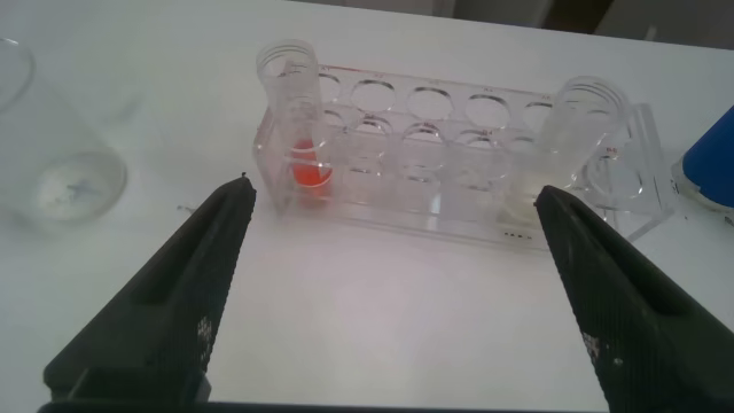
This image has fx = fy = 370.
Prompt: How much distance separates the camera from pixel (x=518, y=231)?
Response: 26.7 centimeters

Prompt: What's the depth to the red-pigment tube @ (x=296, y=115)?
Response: 23.1 centimeters

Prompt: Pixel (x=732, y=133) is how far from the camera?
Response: 24.5 centimeters

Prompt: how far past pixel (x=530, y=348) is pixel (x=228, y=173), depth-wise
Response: 5.7 centimeters

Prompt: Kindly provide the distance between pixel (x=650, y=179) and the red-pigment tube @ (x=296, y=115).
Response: 21.5 centimeters

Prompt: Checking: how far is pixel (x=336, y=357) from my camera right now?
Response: 23.3 centimeters

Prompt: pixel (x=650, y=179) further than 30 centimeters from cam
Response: no

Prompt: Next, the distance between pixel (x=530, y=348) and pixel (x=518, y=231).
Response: 7.9 centimeters

